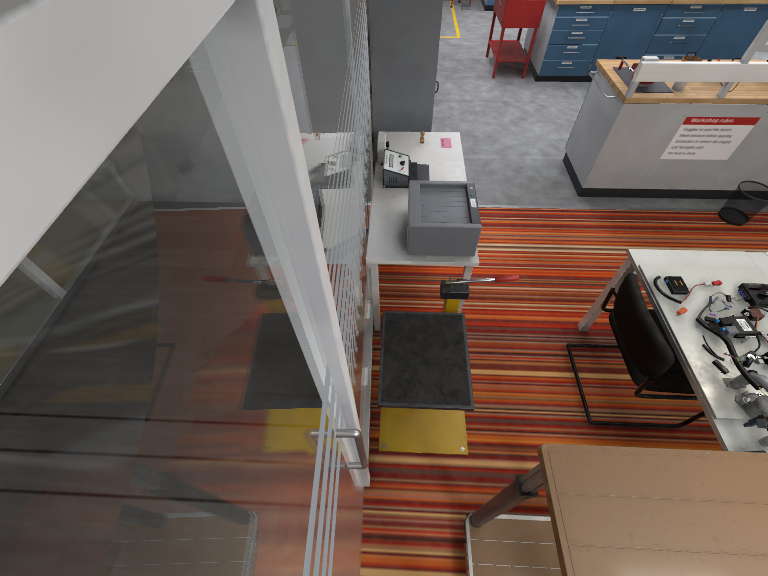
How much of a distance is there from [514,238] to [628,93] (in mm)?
1273

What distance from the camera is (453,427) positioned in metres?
2.15

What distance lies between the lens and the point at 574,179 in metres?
3.50

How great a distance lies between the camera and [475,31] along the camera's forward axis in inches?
237.17

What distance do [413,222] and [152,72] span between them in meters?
1.68

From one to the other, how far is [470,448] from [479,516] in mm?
532

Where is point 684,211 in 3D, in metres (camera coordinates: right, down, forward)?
(2.653, -0.675, 3.277)

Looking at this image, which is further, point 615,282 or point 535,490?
point 615,282

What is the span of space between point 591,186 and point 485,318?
5.761 feet

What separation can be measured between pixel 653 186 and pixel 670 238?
541 millimetres

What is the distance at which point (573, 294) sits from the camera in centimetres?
273.5

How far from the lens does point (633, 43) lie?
4430mm

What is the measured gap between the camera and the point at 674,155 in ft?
10.03

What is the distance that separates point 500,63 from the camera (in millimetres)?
5249

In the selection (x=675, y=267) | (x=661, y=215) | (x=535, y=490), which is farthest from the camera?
(x=661, y=215)

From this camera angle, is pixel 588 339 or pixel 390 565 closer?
pixel 390 565

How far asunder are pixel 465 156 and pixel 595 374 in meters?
2.48

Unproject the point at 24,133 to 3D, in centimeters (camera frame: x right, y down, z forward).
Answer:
(-11.4, -4.9, 11.7)

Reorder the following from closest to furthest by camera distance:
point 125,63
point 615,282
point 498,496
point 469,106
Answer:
point 125,63 → point 498,496 → point 615,282 → point 469,106

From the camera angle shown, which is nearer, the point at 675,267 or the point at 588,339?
the point at 675,267

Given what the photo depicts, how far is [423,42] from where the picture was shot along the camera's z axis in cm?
240.0

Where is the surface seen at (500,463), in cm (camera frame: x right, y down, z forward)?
(63.9, 96.2, 203.5)

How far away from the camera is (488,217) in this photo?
3265 millimetres
